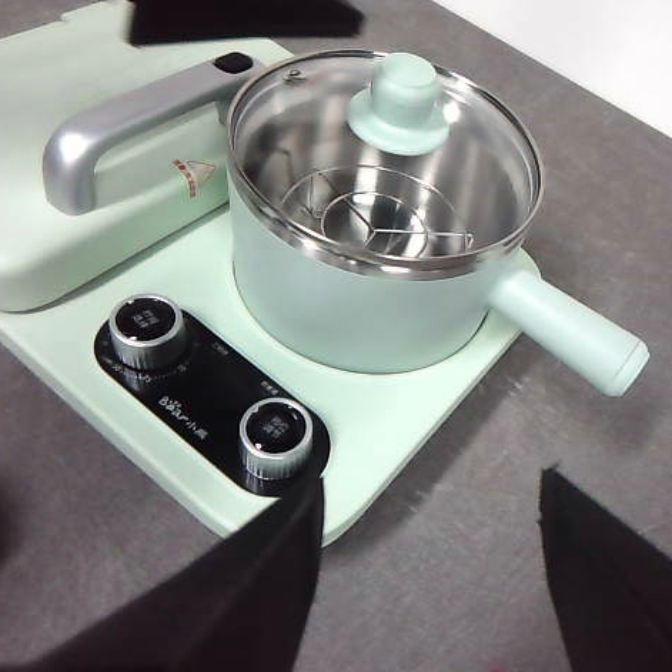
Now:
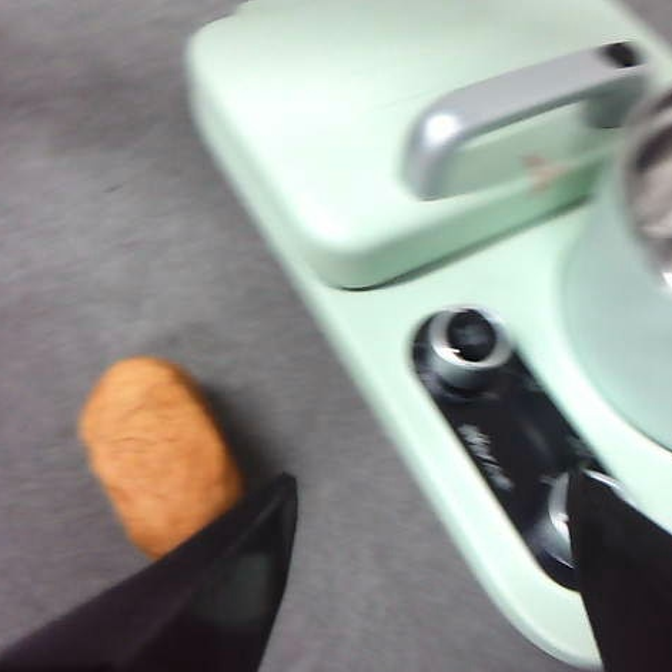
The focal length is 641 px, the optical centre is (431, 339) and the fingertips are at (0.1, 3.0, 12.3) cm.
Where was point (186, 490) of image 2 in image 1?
out of view
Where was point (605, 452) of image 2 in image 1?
[293, 387]
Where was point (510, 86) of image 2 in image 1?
[133, 102]
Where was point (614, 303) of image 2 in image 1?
[263, 262]
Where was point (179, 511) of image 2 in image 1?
out of view
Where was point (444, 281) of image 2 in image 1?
[122, 283]
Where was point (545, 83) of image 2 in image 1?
[169, 95]
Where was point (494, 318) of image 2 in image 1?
[169, 300]
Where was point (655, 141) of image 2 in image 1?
[262, 129]
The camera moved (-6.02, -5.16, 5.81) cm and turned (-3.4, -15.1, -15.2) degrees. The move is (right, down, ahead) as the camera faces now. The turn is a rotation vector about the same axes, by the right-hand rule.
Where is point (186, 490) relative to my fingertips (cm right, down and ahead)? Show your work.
Match in image 1: out of view, so can't triangulate
Estimated depth: about 25.7 cm
Right of the camera = (x - centre x) * depth / focal length = (186 - 431) * 25.7 / 641 = -9.8 cm
Down from the camera = (y - centre y) * depth / focal length = (490 - 339) * 25.7 / 641 = 6.1 cm
Offset = (right, down, depth) - fingertips = (-9.8, 6.1, 25.7) - (0.1, 3.0, 12.3) = (-9.9, 3.1, 13.4) cm
Between the fingers? no
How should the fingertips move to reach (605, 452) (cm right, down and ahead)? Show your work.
Match in image 1: (293, 387)
Lens distortion: small
Without the rotation = (293, 387) rotated by (3.4, 15.1, 15.2) degrees = (460, 334)
Parallax in x = 460 - 605 = -145 px
Pixels from centre = 460 - 431 = 29 px
Depth = (focal length * move right - pixels from centre * move ahead) / parallax = (641 * (-6.02) - 29 * 5.81) / (-145) = (-3858.82 - 168.49) / (-145) = -4027.31 / (-145) = 27.8 cm
Right of the camera = (x - centre x) * depth / focal length = (605 - 431) * 27.8 / 641 = 7.5 cm
Down from the camera = (y - centre y) * depth / focal length = (452 - 339) * 27.8 / 641 = 4.9 cm
Offset = (right, down, depth) - fingertips = (7.5, 4.9, 27.8) - (0.1, 3.0, 12.3) = (7.4, 1.9, 15.5) cm
Between the fingers? no
